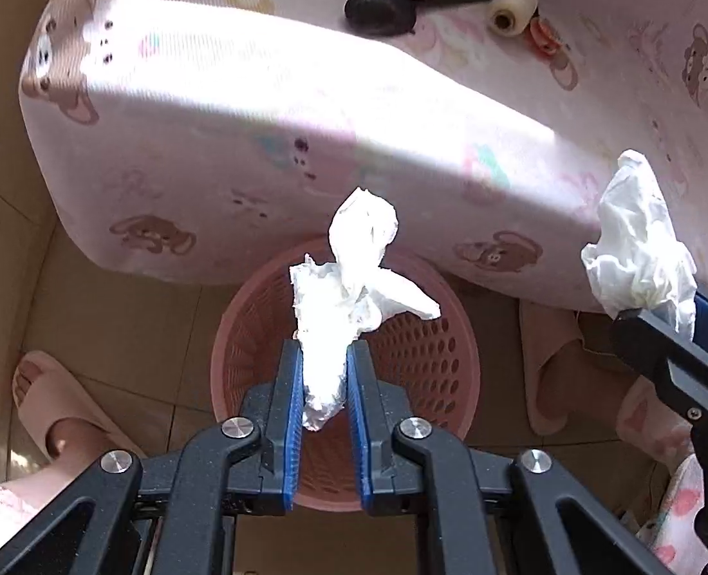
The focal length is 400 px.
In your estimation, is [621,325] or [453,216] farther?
[453,216]

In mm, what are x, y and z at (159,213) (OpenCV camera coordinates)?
(-142, -53, 261)

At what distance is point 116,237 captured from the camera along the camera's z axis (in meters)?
0.262

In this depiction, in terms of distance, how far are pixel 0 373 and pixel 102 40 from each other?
1.600ft

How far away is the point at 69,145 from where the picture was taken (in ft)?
0.485

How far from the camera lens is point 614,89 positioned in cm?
20.5

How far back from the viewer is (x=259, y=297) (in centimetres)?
35.2

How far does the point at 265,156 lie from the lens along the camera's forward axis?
145 mm

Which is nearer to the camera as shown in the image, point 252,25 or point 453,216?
point 252,25

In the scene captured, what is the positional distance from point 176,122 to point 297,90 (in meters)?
0.048

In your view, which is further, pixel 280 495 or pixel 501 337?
pixel 501 337

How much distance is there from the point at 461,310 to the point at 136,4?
1.146 ft

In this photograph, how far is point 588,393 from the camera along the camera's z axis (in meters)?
0.504

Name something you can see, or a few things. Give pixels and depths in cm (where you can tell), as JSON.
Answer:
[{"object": "pink perforated waste basket", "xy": [426, 354], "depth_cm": 43.0}, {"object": "thread spool", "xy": [513, 7]}, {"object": "pink bear-print cloth", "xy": [259, 91], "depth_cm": 13.1}, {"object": "black spoon", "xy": [379, 10], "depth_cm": 14.8}, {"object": "crumpled white tissue", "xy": [346, 296], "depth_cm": 12.8}]

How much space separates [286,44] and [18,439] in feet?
2.042

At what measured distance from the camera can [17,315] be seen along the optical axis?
1.293ft

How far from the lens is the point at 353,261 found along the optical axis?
12.9 centimetres

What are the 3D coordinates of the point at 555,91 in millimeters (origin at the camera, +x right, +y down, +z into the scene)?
(115, -105, 181)
